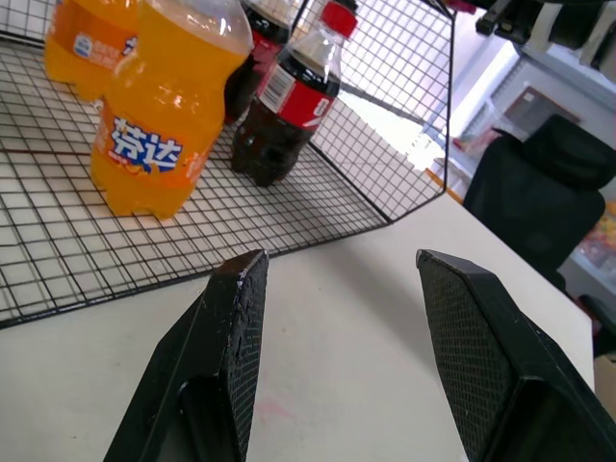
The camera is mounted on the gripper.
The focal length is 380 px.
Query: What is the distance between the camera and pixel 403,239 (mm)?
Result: Depth: 424 millimetres.
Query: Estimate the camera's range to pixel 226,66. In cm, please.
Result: The depth is 19.0 centimetres.
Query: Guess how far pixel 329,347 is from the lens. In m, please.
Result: Roughly 0.241 metres from the viewpoint.
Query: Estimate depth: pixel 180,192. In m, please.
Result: Somewhere near 0.221 metres.
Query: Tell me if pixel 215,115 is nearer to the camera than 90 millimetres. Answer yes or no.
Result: No
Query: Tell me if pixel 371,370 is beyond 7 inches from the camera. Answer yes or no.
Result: Yes
